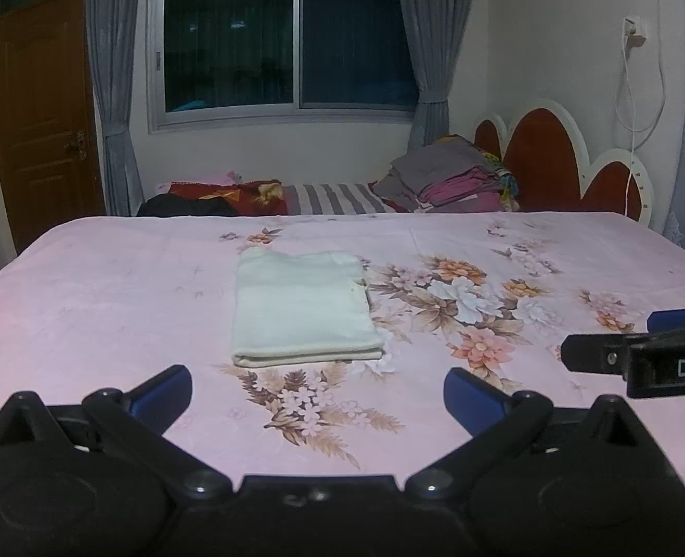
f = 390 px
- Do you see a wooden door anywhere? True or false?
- true
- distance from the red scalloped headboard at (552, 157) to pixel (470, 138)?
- 2.6 feet
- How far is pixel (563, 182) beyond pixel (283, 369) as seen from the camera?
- 3.7 feet
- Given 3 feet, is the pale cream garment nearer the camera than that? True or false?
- true
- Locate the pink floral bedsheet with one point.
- (69, 300)
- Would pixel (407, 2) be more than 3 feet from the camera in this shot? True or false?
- true
